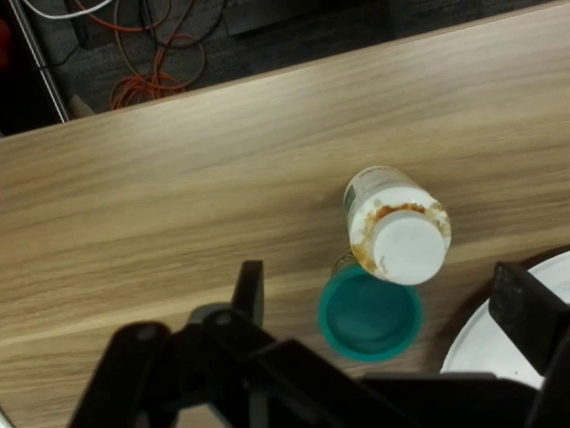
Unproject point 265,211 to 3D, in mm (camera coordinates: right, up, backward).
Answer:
(-12, 1, -261)

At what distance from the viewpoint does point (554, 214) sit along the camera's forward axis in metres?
0.244

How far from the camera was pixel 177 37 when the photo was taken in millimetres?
1330

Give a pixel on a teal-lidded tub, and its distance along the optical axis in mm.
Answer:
[370,318], 216 mm

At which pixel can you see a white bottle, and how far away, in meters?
(396, 232), 0.159 meters

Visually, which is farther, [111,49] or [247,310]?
[111,49]

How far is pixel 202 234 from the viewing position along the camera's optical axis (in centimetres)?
26.9

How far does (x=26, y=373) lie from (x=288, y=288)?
0.638ft

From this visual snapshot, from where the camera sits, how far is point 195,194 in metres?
0.263

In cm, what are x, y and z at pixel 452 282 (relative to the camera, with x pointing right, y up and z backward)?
(10.1, -4.1, -25.9)

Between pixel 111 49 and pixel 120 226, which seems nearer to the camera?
pixel 120 226

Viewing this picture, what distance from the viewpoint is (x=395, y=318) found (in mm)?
214

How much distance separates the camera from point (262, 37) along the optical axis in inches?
50.97

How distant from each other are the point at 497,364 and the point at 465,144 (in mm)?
137

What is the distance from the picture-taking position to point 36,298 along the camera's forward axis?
11.45 inches

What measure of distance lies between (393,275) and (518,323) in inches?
1.71

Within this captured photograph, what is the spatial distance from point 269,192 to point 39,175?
0.465 feet

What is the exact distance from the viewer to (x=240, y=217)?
0.264m

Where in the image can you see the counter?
[152,207]

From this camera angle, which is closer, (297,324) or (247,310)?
(247,310)
